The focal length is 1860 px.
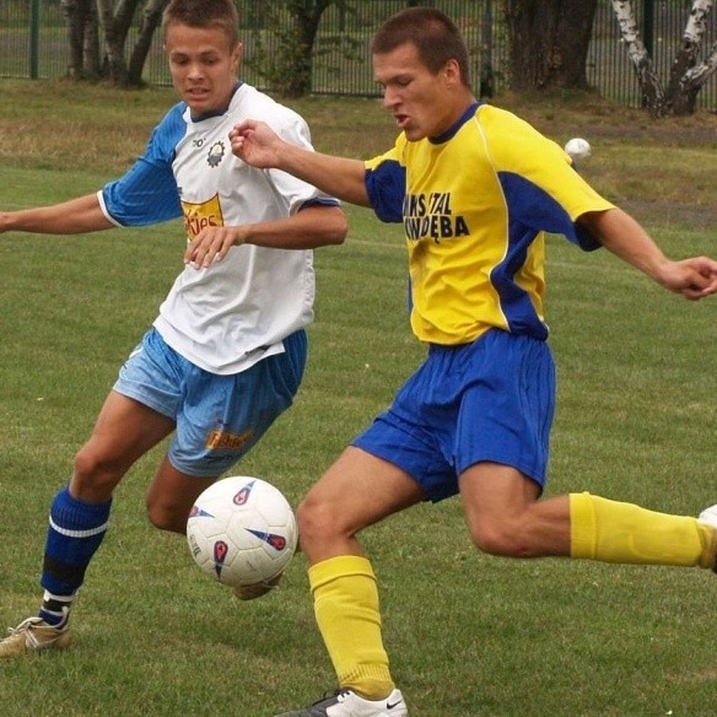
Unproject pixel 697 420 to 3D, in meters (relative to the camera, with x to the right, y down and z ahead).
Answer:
(1.86, 0.34, 10.17)

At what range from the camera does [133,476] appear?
8500 millimetres

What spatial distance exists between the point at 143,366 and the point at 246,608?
1009mm

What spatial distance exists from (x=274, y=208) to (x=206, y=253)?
27.9 inches

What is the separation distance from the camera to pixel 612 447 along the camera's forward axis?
9.39 metres

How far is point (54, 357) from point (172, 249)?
15.8ft

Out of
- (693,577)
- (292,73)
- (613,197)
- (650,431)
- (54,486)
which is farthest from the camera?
(292,73)

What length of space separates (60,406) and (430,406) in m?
5.13

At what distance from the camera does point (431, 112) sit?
16.9 ft

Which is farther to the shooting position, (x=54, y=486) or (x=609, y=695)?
(x=54, y=486)

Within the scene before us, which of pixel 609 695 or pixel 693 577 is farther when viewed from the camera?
pixel 693 577

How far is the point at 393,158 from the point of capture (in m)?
5.51

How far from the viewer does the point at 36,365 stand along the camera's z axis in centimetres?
1104

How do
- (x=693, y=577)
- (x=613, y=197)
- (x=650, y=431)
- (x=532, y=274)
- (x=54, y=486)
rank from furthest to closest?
(x=613, y=197) > (x=650, y=431) > (x=54, y=486) > (x=693, y=577) > (x=532, y=274)

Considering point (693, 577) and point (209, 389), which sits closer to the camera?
point (209, 389)

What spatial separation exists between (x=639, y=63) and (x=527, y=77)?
2357 millimetres

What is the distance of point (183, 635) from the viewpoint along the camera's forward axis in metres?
6.01

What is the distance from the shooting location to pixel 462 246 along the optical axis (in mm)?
5180

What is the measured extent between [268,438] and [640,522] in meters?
4.46

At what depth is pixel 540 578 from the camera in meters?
6.86

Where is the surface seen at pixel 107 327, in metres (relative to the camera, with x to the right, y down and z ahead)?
(-1.67, -0.21, 12.36)

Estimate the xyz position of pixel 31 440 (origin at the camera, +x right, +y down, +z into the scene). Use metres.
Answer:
(-1.60, 0.40, 9.09)

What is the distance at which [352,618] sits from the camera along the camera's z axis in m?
5.03
